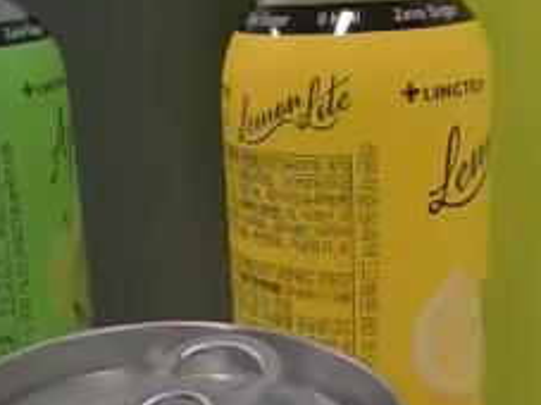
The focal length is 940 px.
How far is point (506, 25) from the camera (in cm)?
29.5
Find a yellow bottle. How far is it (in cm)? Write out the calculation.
Pixel: (358, 122)
Edge pixels: (229, 209), (487, 209)
Size in the image = 487 - 229 = 258 px
Real size ≈ 5.9 cm
Depth = focal length · real size / size in the image = 940 · 5.9 / 258 = 21.5 cm
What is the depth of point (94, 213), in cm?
41.0
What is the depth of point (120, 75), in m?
0.390
